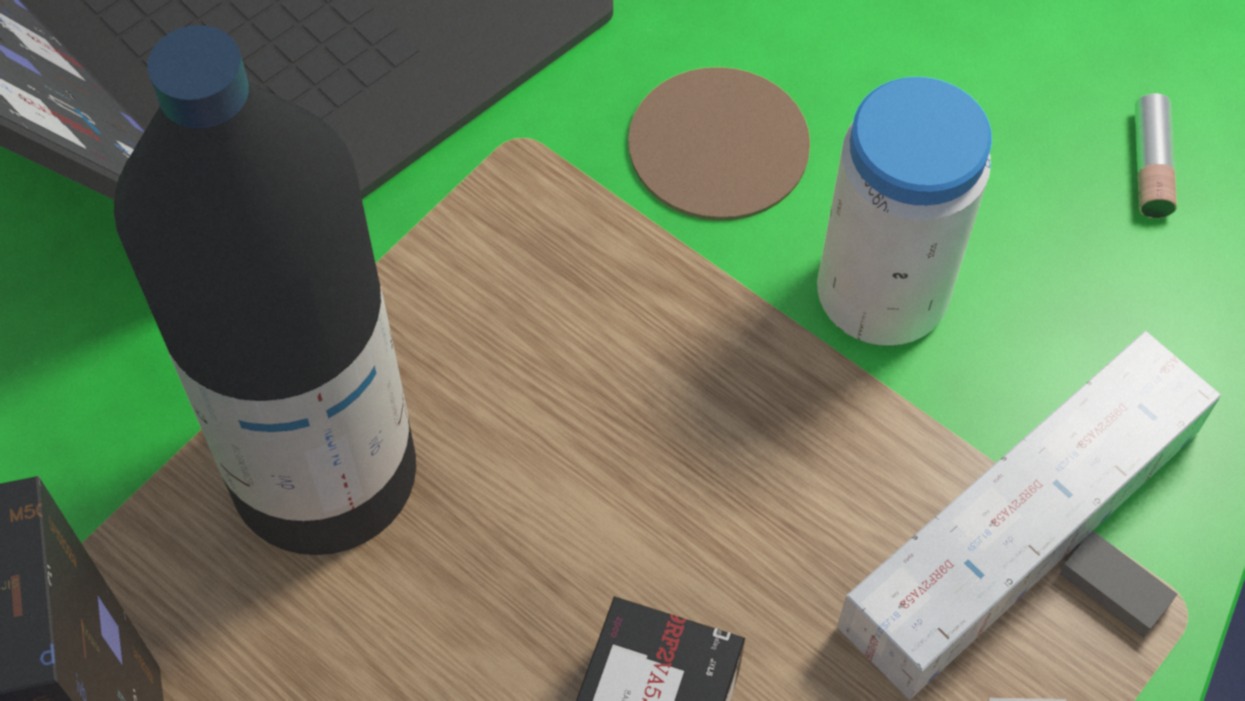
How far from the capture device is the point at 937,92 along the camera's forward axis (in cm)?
82.3

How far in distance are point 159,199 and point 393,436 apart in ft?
0.668

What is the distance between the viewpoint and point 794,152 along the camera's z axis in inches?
38.20

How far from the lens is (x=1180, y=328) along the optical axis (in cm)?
92.6

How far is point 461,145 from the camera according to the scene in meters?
0.976

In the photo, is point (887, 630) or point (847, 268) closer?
point (887, 630)

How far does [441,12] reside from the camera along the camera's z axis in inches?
39.48

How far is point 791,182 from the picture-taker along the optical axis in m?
0.961

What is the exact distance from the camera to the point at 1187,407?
2.821 feet

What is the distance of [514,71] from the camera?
984 millimetres

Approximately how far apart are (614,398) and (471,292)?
0.301ft

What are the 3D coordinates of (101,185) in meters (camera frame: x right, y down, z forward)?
(-0.220, -0.070, 0.800)

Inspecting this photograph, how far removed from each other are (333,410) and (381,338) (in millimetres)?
35

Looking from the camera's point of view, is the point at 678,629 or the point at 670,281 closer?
the point at 678,629

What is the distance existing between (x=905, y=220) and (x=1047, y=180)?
181 millimetres

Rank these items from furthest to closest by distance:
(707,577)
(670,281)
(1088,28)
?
(1088,28), (670,281), (707,577)

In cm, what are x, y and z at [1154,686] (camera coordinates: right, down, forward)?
(23.6, 14.9, 83.9)

